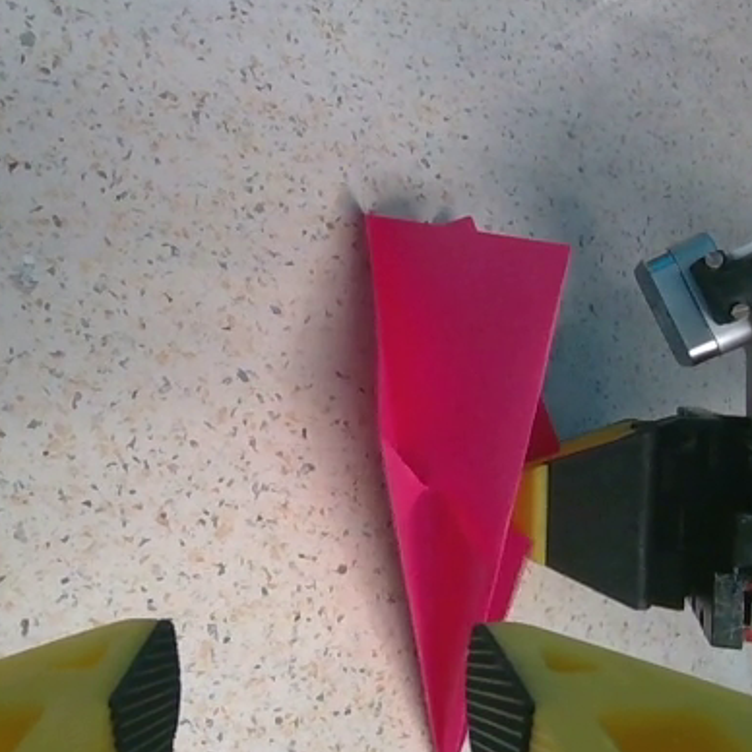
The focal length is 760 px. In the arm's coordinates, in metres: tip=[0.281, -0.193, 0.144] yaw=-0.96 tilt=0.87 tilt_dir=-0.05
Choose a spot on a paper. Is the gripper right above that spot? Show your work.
Paper: pixel (464, 295)
Spot straight below the gripper: (32, 577)
Error right in the picture ~ 0.120 m
Error up in the picture ~ 0.088 m
Picture right, in the arm's axes = (cos(yaw), sin(yaw)) = (cos(-0.96), sin(-0.96)) = (0.574, -0.819)
Picture up, in the arm's axes = (-sin(yaw), cos(yaw)) = (0.819, 0.574)
Move = error right * picture right + error up * picture up = 0.120 * (0.574, -0.819) + 0.088 * (0.819, 0.574) = (0.141, -0.048) m
Goal = tip + move = (0.281, -0.193) + (0.141, -0.048) = (0.422, -0.241) m
Length of the move = sqrt(0.141**2 + (-0.048)**2) = 0.149 m
Lined up (within 0.02 m)? 0.149 >= 0.02, so no
